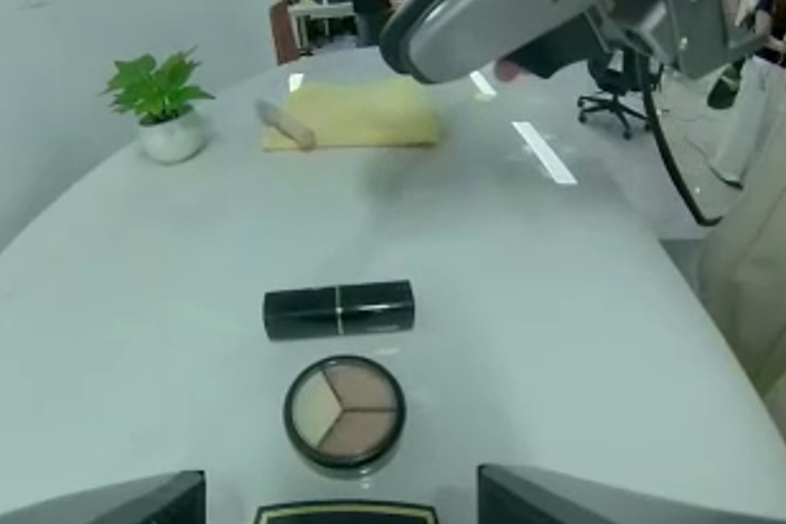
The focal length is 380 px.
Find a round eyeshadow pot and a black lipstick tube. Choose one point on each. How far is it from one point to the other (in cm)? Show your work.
Round eyeshadow pot: pixel (347, 413), depth: about 14.9 cm
Black lipstick tube: pixel (339, 311), depth: about 18.0 cm
Difference across the image: about 4.0 cm
Depth difference = 18.0 - 14.9 = 3.1 cm
Total distance = sqrt(difference across the image^2 + depth difference^2) = sqrt(4.0^2 + 3.1^2) = 5.1 cm
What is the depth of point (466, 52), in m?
0.124
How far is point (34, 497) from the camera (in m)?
0.138
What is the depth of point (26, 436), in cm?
16.0
